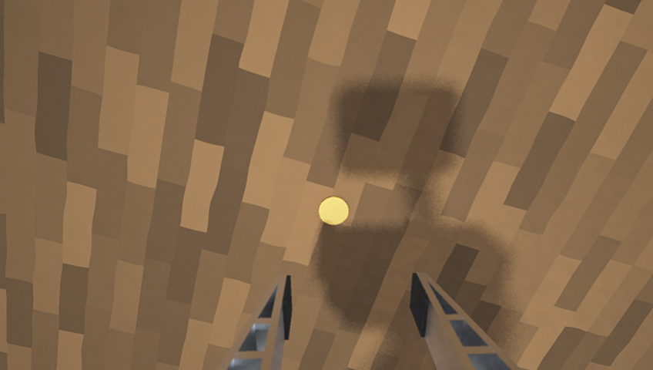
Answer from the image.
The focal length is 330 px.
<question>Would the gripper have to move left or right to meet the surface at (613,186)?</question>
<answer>Right</answer>
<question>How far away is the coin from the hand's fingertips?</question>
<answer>85 mm</answer>
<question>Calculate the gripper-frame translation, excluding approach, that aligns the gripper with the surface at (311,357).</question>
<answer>Left by 18 mm, down by 120 mm</answer>
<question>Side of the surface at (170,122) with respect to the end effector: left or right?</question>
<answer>Left</answer>
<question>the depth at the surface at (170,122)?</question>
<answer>184 mm</answer>
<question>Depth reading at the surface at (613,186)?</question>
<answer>199 mm</answer>
